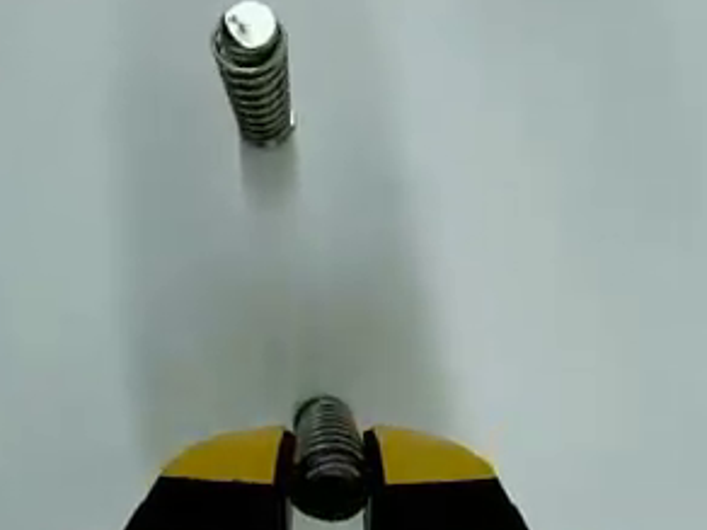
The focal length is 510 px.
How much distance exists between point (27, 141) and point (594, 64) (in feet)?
0.633

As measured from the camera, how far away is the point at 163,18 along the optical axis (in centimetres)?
14.4

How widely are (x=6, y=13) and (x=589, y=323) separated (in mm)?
227

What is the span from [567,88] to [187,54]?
0.125 metres

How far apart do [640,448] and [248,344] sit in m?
0.131

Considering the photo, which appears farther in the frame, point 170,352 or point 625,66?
point 625,66

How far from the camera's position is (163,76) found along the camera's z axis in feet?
0.467

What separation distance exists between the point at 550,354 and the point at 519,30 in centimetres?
10.6

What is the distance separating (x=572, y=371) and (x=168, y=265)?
123mm

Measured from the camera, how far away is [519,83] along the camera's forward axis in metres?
0.153

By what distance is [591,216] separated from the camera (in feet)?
0.494

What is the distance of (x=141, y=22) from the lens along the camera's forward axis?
5.64 inches

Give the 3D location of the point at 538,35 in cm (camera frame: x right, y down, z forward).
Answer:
(6.5, -7.7, 15.6)

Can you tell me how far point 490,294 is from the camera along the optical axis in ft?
0.475

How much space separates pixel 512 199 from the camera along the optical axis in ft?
0.487

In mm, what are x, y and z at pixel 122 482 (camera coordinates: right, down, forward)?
(-65, 65, 130)

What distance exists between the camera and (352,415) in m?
0.137

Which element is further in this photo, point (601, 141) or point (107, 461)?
point (601, 141)

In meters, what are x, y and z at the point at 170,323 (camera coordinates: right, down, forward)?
(-0.050, 0.017, 0.136)

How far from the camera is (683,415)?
5.82 inches
